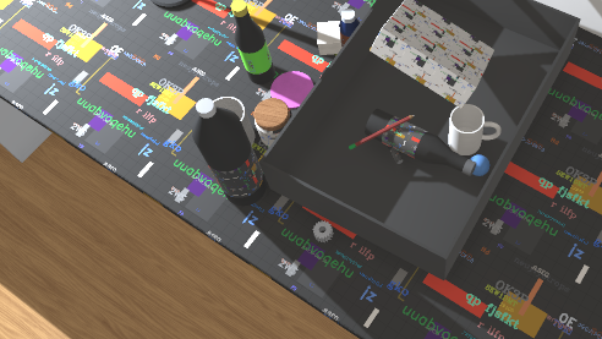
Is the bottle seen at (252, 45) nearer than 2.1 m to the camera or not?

yep

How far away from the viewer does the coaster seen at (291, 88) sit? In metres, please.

1.56 m

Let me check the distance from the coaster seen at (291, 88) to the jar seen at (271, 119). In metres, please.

0.18 m

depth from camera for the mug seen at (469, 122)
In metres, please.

1.43 m

